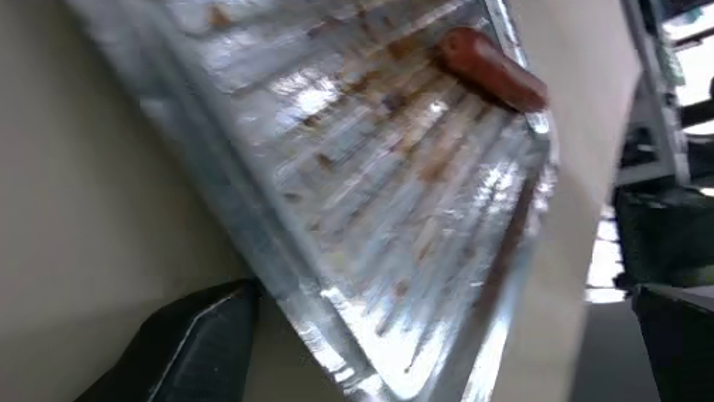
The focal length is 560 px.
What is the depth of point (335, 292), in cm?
10.9
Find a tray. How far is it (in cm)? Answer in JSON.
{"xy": [381, 196], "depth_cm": 14.3}
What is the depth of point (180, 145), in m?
0.09
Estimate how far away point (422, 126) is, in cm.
17.0
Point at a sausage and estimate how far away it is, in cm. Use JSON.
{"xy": [470, 54], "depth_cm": 18.8}
